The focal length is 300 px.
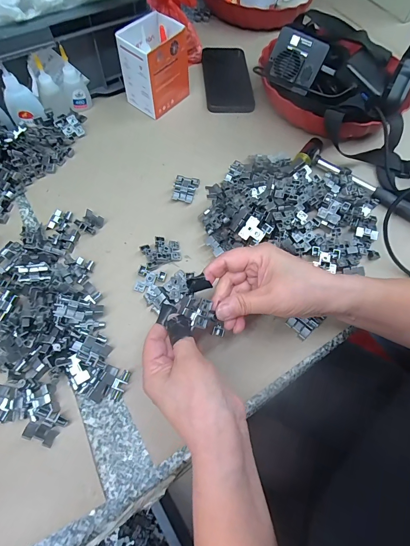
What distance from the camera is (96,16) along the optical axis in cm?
40.4

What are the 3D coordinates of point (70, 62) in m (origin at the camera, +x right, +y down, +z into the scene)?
(-0.193, -0.304, 0.437)

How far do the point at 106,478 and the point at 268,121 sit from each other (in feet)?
1.735

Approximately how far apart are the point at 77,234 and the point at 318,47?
17.33 inches

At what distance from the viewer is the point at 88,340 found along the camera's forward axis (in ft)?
1.033

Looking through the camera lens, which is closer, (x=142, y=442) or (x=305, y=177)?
(x=142, y=442)

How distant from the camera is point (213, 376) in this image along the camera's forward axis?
23.9cm

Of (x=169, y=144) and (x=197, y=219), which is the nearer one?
(x=197, y=219)

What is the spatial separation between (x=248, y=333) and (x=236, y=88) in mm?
432

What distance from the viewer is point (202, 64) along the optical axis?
0.555 m

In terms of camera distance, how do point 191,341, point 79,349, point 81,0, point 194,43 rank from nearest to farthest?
1. point 191,341
2. point 79,349
3. point 81,0
4. point 194,43

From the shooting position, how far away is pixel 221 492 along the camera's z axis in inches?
8.36

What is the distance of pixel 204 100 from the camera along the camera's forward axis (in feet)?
1.674

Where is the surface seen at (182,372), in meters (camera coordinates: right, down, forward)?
(-0.017, 0.078, 0.242)

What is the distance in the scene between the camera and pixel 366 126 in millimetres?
434

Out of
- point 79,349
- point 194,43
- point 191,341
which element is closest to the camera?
point 191,341

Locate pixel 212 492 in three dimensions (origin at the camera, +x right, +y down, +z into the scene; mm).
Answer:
(6, 152, 213)

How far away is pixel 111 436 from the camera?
294mm

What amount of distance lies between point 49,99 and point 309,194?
1.311ft

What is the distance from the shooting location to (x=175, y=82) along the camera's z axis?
0.471m

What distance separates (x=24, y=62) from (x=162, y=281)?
13.39 inches

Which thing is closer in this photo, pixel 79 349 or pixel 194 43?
pixel 79 349

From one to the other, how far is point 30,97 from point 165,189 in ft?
0.734
